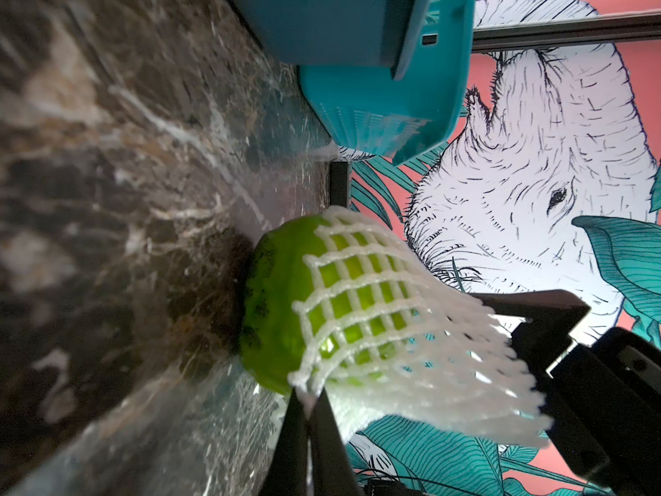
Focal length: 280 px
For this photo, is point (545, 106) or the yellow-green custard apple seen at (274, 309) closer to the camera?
the yellow-green custard apple seen at (274, 309)
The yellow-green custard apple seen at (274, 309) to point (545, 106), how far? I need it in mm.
787 mm
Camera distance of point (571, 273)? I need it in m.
0.647 m
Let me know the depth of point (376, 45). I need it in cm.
10.7 cm
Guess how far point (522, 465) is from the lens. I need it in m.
0.693 m
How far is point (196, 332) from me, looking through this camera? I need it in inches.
3.4 in
